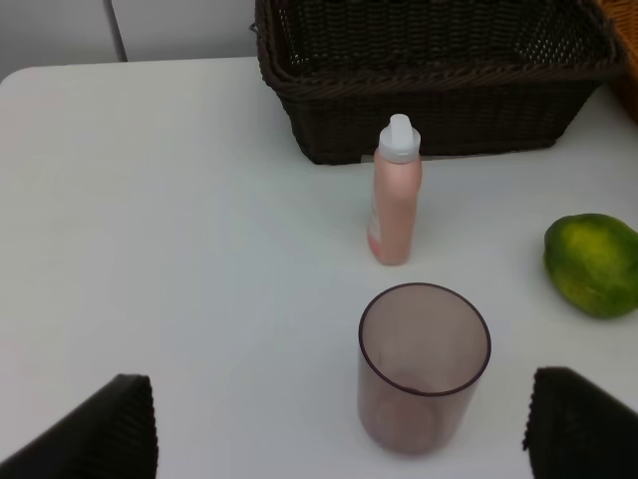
Prompt: Estimate the distance from the camera to the spot at x=138, y=318. No need to be exact.
Response: 44 cm

Prompt: In terms of depth, which comes first from the camera: the spot at x=113, y=284 or the spot at x=353, y=53?
Response: the spot at x=113, y=284

Prompt: Estimate depth: the spot at x=324, y=97. No need to be exact.
Response: 46 cm

